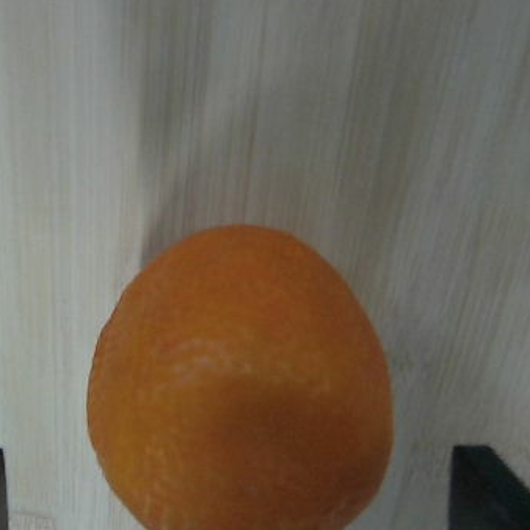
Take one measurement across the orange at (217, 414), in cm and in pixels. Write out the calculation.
Real size ≈ 7.2 cm
Edges: (110, 486), (366, 316)
Size in pixels = √((366 - 110)² + (486 - 316)²) = 307 px
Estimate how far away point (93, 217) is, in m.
0.209
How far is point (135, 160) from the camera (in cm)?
19.9
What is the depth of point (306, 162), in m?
0.191
